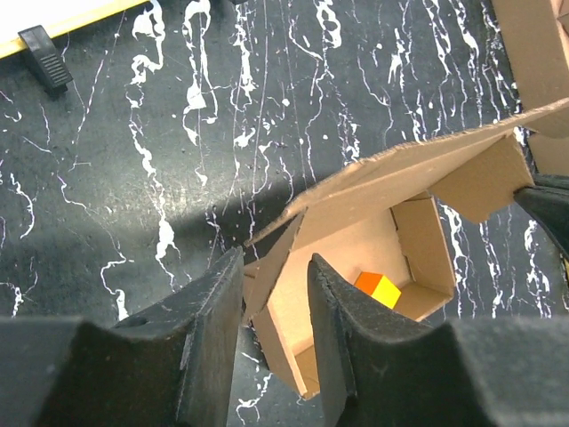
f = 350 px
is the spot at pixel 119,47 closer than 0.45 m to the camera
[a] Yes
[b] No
[a] Yes
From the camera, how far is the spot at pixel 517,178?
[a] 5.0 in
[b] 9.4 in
[b] 9.4 in
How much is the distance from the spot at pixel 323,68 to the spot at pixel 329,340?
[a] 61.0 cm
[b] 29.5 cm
[b] 29.5 cm
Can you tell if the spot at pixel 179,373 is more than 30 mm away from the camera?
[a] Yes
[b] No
[a] Yes
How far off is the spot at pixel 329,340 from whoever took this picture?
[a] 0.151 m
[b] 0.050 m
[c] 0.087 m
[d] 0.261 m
[c] 0.087 m
